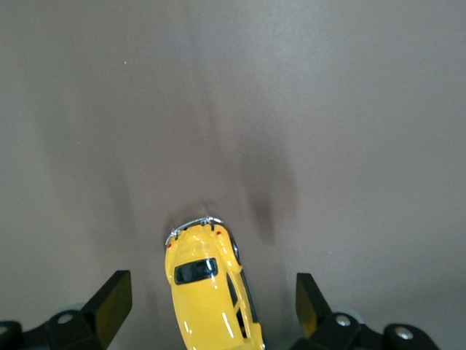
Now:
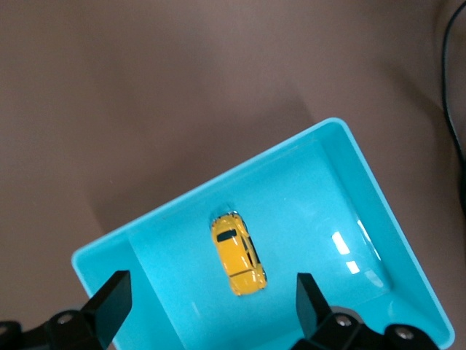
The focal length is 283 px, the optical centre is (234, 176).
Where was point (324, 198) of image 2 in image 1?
out of view
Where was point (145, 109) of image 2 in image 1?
[285, 203]
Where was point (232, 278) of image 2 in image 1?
out of view
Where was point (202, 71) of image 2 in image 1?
[427, 154]
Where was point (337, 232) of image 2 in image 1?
out of view
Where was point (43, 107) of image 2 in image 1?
[57, 150]
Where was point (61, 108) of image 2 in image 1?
[98, 161]
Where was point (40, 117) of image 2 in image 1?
[47, 170]
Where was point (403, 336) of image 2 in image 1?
on the gripper
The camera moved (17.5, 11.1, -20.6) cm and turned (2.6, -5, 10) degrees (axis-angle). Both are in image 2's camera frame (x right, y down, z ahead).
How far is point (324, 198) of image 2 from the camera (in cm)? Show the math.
Same point in image 1: out of view, so can't triangulate
Depth ≈ 36.1 cm
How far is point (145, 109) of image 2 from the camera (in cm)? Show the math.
Same point in image 1: (285, 203)
Lens distortion: small
Without the rotation = (285, 203) rotated by (-2.6, 5, -10) degrees = (316, 205)
Shift in x = 316 − 145 = 171 px
Pixels from centre = 316 − 234 = 82 px
Depth = (focal length × move right − pixels from centre × move ahead) ÷ shift = (283 × 17.5 − 82 × (-20.6)) ÷ 171 = (4952.5 − (-1689.2)) ÷ 171 = 6641.7 ÷ 171 = 38.8 cm
